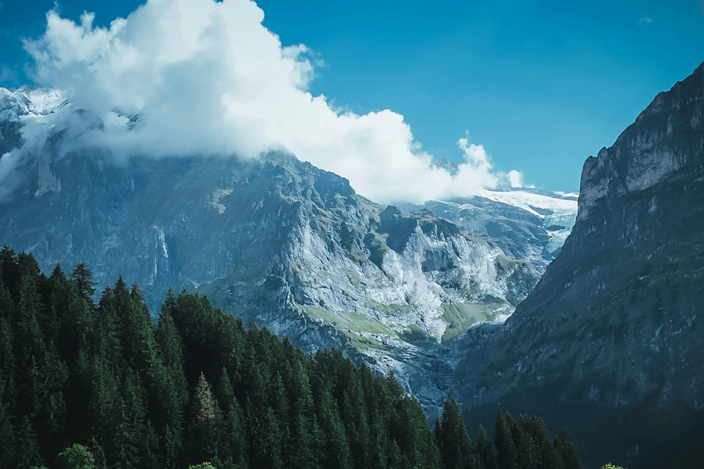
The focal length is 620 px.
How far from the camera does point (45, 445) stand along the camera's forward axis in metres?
76.4

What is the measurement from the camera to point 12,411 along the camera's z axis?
75661 mm

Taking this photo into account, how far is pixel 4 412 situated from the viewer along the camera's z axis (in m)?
73.2

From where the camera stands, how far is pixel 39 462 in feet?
231

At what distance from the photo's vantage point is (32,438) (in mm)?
72427

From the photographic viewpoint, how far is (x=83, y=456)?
2695 inches

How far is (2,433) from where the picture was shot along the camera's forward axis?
228 ft

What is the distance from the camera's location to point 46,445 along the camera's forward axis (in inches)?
3010
